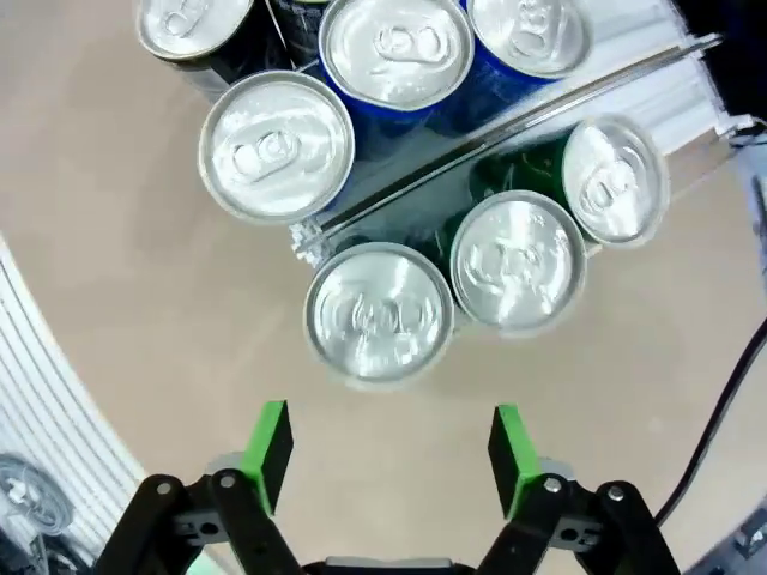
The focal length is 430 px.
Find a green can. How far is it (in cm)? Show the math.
Pixel: (380, 312)
Opposite edges: (327, 261), (428, 362)
Span in pixels = sqrt((428 - 327)**2 + (362 - 261)**2) = 143 px
True span ~ 5.1 cm
Distance = focal length * true span / span in pixels = 430 * 5.1 / 143 = 15.3 cm
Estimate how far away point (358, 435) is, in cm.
31.2
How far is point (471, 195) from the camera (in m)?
0.27
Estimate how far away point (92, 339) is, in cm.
28.3
